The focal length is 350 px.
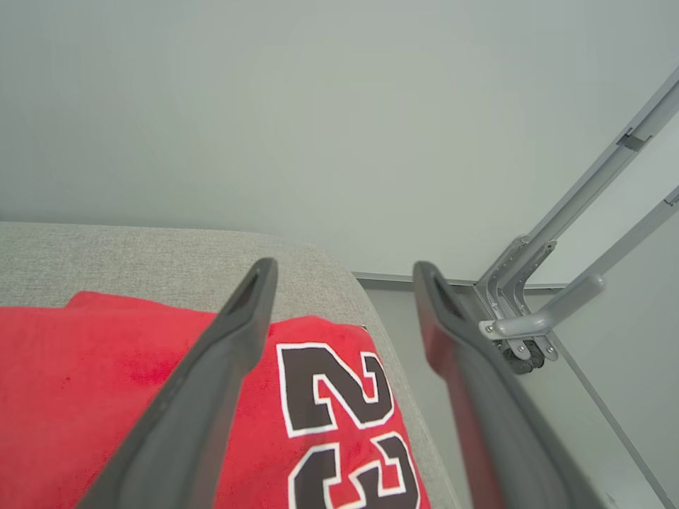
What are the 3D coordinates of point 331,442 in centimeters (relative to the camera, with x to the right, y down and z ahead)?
(-0.4, 9.1, 16.7)

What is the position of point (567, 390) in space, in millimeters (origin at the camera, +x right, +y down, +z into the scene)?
(503, 300, 740)

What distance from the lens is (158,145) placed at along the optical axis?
454 mm

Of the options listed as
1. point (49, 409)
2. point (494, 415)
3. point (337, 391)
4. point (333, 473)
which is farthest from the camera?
point (337, 391)

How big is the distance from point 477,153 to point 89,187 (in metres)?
0.600

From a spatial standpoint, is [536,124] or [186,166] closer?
[186,166]

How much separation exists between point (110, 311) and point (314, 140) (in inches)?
15.23

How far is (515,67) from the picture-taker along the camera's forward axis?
1.621 feet

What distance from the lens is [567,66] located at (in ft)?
1.678

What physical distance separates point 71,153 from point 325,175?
0.337 meters

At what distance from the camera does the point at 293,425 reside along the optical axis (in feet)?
0.533

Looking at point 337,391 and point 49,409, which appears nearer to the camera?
point 49,409

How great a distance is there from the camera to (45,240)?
23.5 cm

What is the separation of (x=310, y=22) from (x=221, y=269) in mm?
315

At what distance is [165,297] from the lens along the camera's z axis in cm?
22.5

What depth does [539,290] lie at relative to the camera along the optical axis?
96.2cm

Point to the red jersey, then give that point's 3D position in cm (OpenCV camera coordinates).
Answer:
(38, 396), at (-11.7, 5.5, 13.3)

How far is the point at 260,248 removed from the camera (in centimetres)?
29.9
